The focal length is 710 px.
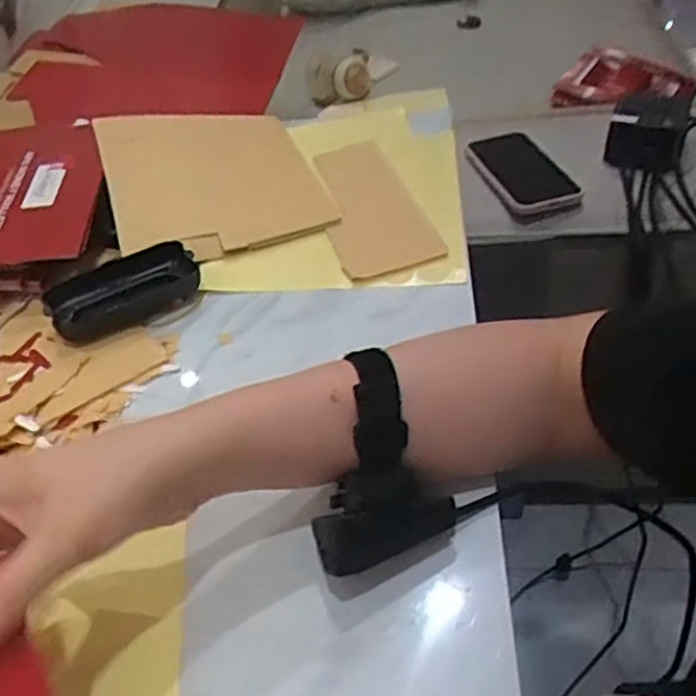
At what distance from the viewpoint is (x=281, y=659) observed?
13.83 inches

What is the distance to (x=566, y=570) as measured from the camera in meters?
0.98

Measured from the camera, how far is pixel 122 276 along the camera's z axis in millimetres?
543

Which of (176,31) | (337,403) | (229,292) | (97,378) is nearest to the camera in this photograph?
(337,403)

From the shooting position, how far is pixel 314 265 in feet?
1.86

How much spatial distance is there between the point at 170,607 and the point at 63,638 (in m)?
0.06

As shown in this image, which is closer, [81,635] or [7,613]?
[7,613]

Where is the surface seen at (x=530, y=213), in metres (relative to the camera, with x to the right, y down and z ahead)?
(0.179, -0.132, 0.700)

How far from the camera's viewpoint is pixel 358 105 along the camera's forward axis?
1241mm

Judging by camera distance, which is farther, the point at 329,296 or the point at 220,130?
the point at 220,130

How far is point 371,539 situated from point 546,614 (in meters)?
0.71

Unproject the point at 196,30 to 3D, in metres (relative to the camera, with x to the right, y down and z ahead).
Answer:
(-0.241, -0.504, 1.132)

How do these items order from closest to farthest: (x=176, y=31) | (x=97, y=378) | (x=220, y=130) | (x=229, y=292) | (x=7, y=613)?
1. (x=7, y=613)
2. (x=97, y=378)
3. (x=229, y=292)
4. (x=220, y=130)
5. (x=176, y=31)

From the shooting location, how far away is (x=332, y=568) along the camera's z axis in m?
0.35

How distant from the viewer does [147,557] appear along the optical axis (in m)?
0.40

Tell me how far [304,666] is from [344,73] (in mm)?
1117

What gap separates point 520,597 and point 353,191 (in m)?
0.60

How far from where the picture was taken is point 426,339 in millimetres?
400

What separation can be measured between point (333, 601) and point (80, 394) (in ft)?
0.76

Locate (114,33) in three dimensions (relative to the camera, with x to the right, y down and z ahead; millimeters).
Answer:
(-364, -489, 1111)

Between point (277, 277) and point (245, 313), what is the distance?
0.172 feet

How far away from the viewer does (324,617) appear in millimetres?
363
